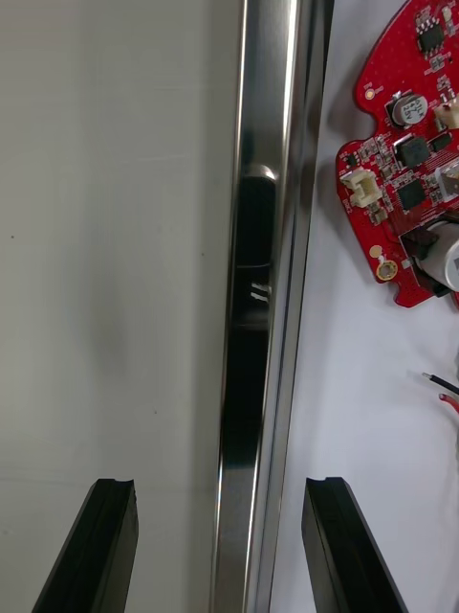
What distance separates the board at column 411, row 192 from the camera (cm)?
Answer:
9.6cm.
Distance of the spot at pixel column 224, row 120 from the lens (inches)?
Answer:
Its depth is about 4.1in.
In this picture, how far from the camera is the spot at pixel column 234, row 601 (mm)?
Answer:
113mm.
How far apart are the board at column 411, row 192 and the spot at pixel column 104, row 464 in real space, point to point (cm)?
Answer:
My estimate is 13.3cm.
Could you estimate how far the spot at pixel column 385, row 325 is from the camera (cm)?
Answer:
Somewhere near 11.6cm.
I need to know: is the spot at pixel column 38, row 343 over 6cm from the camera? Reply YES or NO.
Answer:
YES
